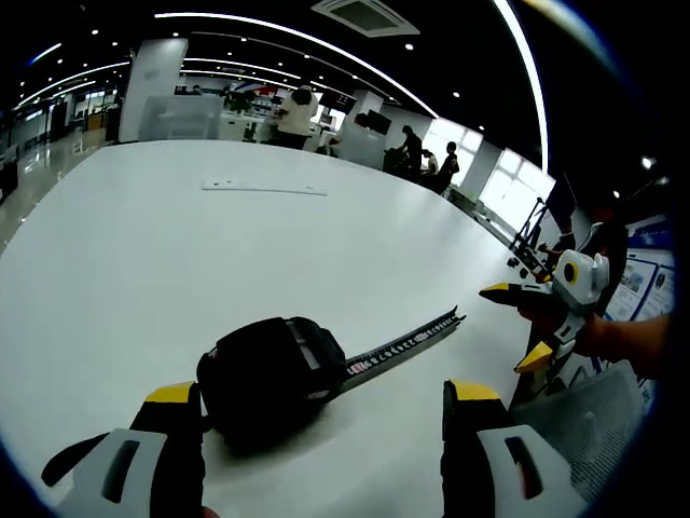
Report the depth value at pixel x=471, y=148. 4339 millimeters
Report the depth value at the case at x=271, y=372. 94 millimeters
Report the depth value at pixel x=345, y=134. 1520 millimeters
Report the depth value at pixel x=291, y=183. 529 millimeters
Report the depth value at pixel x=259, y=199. 406 millimeters
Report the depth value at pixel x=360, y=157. 1710 millimeters
